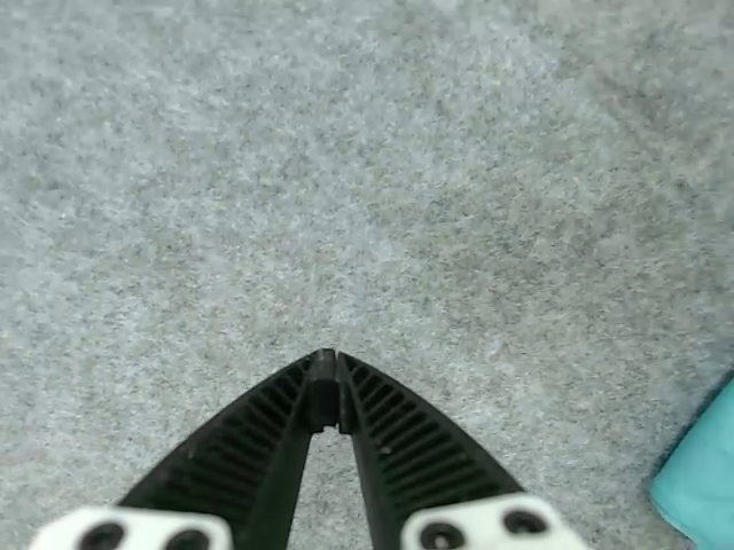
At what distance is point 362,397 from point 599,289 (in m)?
0.118

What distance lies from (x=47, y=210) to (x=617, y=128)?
193 mm

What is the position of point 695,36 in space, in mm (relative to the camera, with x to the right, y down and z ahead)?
(105, -73, 161)

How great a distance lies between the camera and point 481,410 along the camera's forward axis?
20.6 cm

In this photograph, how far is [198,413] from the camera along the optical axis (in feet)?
0.684

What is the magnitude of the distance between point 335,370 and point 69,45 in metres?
0.134

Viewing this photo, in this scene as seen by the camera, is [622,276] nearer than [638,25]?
No

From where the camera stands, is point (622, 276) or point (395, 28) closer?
point (395, 28)

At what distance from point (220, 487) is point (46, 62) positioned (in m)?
0.150

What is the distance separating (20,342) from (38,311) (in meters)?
0.016

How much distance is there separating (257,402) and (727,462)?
18.4 centimetres

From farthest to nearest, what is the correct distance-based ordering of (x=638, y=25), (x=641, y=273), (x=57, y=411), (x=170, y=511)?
(x=57, y=411), (x=641, y=273), (x=638, y=25), (x=170, y=511)

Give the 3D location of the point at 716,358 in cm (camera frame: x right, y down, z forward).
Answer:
(13.5, 3.3, 19.6)

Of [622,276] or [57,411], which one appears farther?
[57,411]

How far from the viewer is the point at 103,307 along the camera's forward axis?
19.3 centimetres

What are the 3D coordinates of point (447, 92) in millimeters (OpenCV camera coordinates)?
(30, -57, 167)

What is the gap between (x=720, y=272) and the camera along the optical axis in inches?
7.27

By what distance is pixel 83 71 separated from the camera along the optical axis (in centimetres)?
16.7

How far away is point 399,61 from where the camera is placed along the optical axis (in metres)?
0.165

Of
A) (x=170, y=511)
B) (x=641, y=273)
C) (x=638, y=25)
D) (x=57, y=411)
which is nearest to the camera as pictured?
(x=170, y=511)

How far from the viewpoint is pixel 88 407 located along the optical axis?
20.8 centimetres

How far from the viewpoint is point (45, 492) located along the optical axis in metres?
0.223

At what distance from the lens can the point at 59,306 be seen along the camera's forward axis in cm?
19.4
